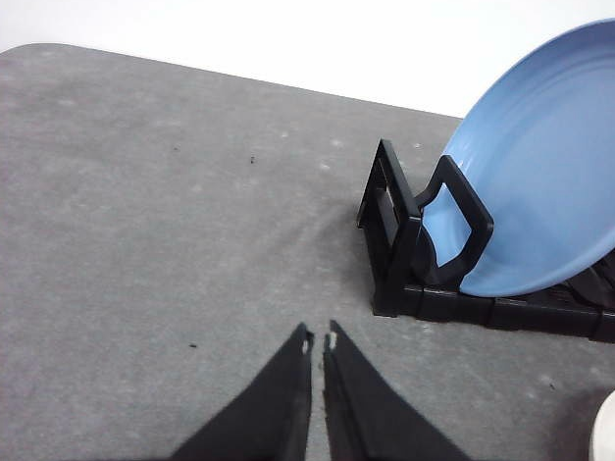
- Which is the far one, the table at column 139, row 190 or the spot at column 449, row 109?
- The spot at column 449, row 109.
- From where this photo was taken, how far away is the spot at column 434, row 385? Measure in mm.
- 262 millimetres.
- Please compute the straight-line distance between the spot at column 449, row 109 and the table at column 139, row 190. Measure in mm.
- 529 millimetres.
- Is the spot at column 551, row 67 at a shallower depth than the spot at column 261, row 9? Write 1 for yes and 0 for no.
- 1
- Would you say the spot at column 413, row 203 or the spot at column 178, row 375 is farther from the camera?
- The spot at column 413, row 203.
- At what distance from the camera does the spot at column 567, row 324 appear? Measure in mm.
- 314 millimetres.
